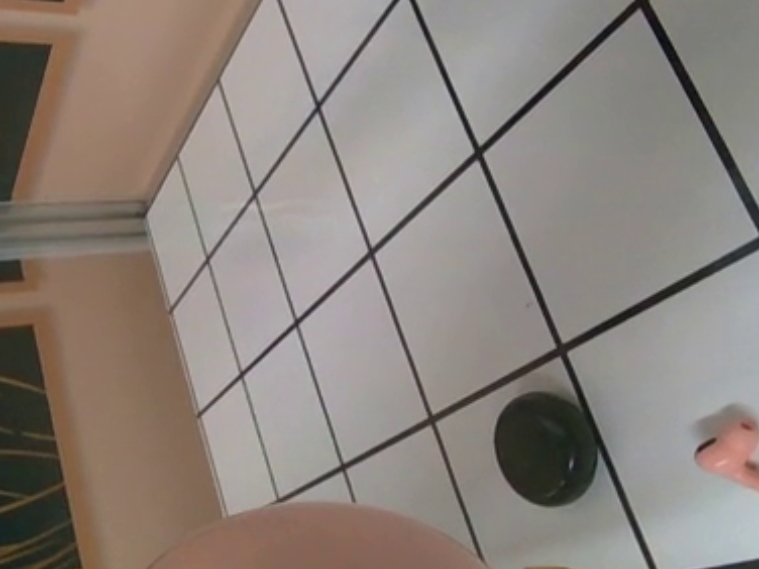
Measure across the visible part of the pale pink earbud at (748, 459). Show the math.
True span ≈ 1.8 cm
Edges: (739, 483), (758, 435)
Apparent span = √((758 − 739)² + (483 − 435)²) = 52 px
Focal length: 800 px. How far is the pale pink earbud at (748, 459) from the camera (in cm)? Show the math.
Depth = focal length × true span ÷ apparent span = 800 × 1.8 ÷ 52 = 27.7 cm
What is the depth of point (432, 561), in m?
0.087
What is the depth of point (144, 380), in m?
0.765
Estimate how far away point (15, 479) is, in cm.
68.2
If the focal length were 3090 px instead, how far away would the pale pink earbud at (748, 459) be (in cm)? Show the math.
Depth = focal length × true span ÷ apparent span = 3090 × 1.8 ÷ 52 = 107.0 cm
